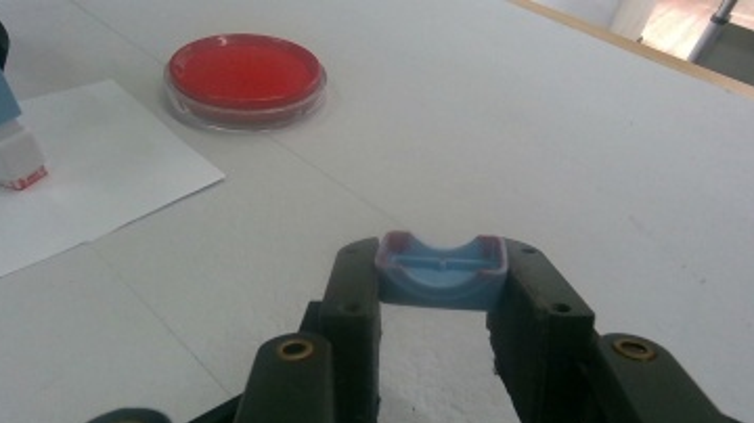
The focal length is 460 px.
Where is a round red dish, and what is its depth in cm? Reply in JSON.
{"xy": [246, 78], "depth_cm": 22.8}
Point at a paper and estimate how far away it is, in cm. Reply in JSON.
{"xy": [122, 168], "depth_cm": 18.9}
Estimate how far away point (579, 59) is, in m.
0.34
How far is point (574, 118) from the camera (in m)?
0.27
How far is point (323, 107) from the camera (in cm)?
24.3
